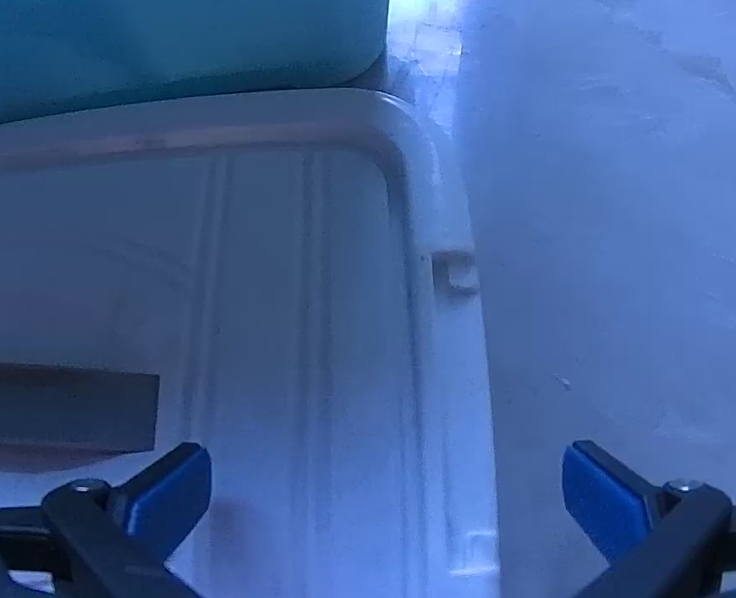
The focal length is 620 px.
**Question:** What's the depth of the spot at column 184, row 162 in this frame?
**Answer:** 21.4 cm

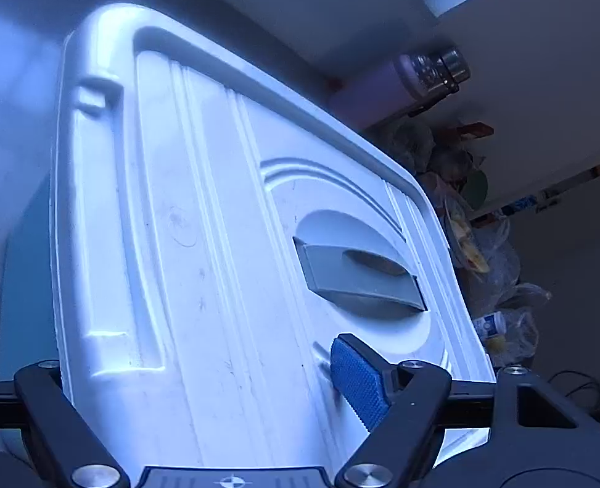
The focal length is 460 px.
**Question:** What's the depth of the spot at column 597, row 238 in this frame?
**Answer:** 195.1 cm

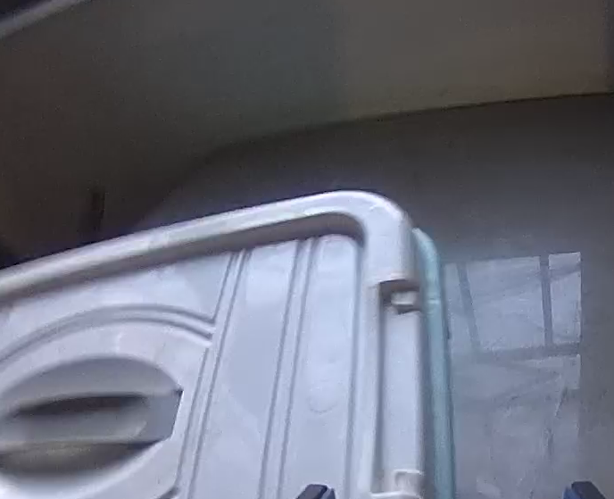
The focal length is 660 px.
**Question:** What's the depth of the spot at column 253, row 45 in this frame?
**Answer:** 77.5 cm

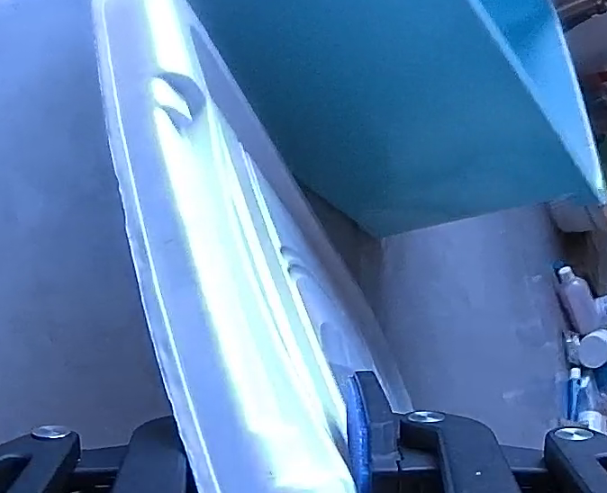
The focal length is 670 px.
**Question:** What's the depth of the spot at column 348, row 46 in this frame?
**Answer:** 34.6 cm

